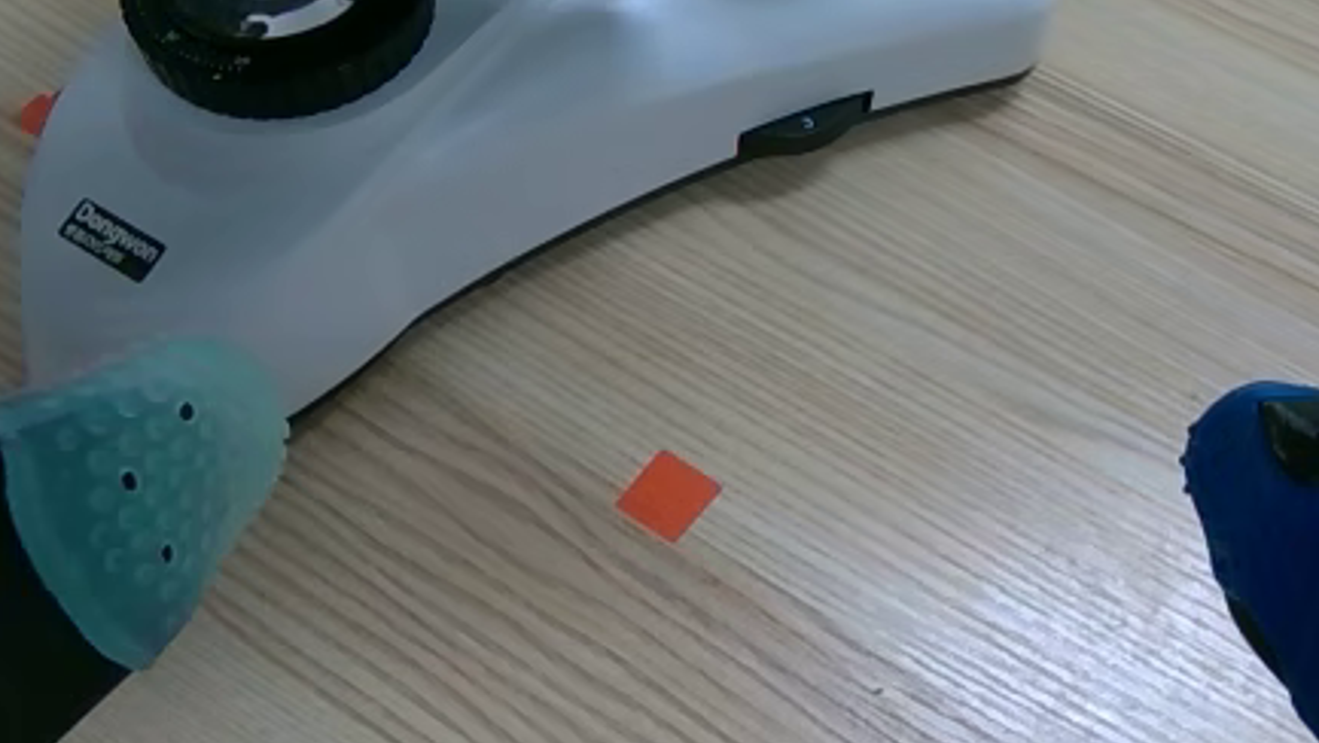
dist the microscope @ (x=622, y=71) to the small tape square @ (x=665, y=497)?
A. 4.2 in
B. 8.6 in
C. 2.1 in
A
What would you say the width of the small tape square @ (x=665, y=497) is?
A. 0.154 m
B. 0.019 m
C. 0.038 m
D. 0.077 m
B
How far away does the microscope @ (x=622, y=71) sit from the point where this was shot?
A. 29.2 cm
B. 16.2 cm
A
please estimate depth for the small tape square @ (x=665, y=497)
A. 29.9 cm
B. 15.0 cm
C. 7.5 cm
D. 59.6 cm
A
